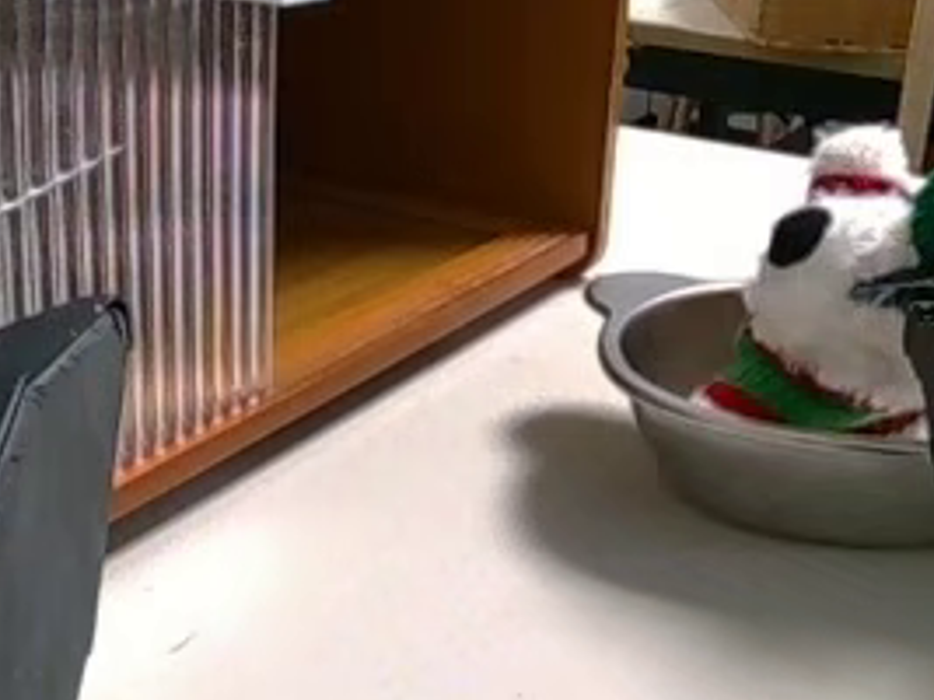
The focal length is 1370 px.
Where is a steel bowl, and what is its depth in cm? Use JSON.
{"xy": [802, 484], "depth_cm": 35.2}
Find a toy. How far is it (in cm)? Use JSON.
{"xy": [820, 362], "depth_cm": 35.3}
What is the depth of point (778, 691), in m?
0.30
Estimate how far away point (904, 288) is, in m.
0.33
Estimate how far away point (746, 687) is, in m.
0.30
